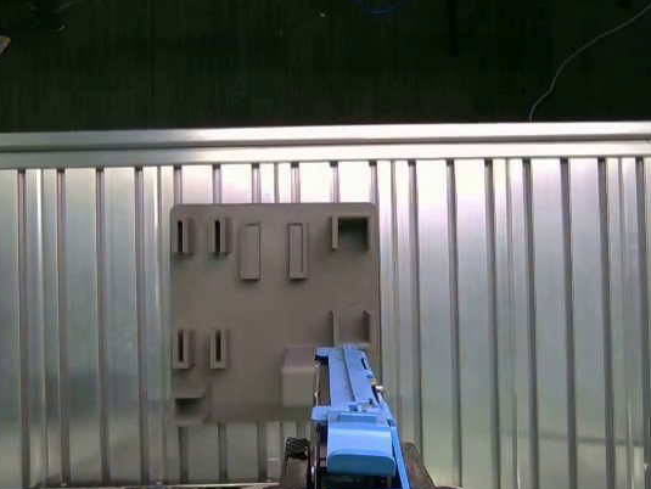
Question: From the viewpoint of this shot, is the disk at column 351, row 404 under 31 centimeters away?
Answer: Yes

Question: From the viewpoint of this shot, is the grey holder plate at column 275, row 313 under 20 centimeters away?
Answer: No

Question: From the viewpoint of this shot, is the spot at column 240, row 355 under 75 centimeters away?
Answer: Yes

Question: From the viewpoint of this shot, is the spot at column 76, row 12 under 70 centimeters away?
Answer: No

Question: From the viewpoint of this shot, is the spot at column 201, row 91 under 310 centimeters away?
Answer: Yes

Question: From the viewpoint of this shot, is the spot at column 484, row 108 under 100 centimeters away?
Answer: No

